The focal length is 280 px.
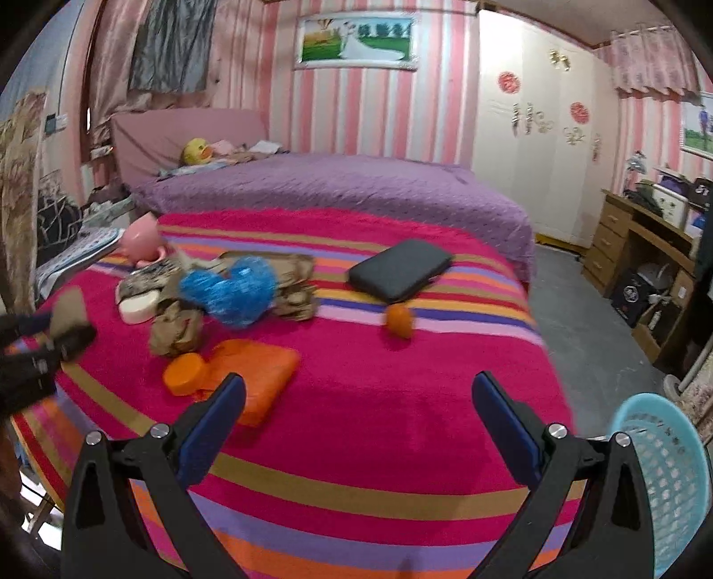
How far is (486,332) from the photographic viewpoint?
264 mm

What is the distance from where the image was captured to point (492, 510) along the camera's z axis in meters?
0.116

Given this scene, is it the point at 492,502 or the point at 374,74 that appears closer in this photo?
the point at 492,502

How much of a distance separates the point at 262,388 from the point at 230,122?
9.218ft

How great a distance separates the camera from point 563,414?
0.179 meters

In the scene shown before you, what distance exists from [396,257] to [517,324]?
0.179 metres

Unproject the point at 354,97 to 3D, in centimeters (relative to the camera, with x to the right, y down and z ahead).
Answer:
(-4.0, -206.0, 237.4)

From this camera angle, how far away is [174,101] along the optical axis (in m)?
1.343

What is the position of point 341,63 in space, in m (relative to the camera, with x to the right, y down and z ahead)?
(-0.177, -2.425, 2.157)

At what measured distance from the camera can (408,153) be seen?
2607mm

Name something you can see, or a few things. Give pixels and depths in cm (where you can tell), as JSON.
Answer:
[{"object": "round orange lid", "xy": [182, 374], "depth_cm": 17.9}, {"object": "blue fluffy heart", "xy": [231, 290], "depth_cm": 22.9}, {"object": "orange box", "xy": [253, 379], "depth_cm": 17.8}, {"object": "wooden desk", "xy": [633, 241]}, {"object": "black case", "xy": [399, 267], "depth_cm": 34.4}, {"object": "white block", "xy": [135, 310], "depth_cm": 23.9}]

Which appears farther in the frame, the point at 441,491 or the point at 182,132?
the point at 182,132

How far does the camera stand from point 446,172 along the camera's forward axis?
169.4 centimetres

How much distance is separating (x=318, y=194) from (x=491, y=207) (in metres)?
0.676

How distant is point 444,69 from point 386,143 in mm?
1082

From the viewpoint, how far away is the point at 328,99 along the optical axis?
2.424m

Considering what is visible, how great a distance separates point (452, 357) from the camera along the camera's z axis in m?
0.235

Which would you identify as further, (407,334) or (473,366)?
(407,334)
